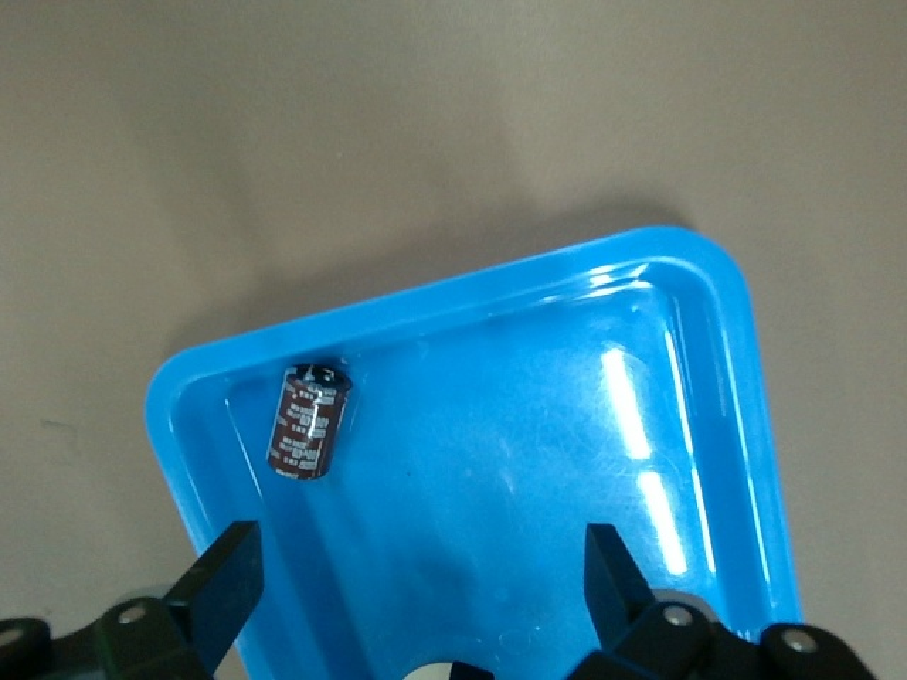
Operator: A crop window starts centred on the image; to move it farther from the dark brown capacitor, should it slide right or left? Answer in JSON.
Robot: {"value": "right"}
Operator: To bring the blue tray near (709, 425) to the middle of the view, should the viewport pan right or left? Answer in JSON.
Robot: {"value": "right"}
